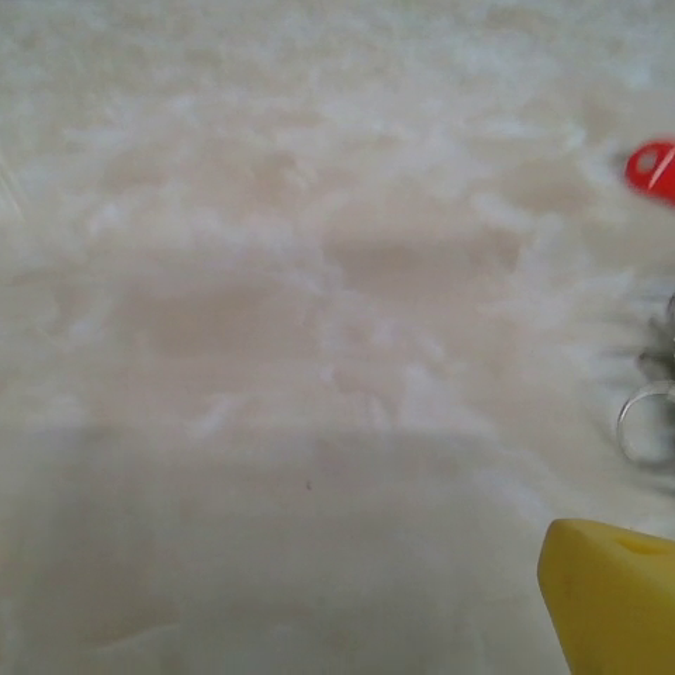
**Question:** Does the red key lie left or right of the jaws?
**Answer:** Right.

**Question:** Give the depth of the red key relative to the camera.
**Answer:** Approx. 20.3 cm.

**Question:** Where does the red key lie vertically with respect to the gripper's line of approach, according to the wrist camera?
**Answer:** Up 3.9 cm.

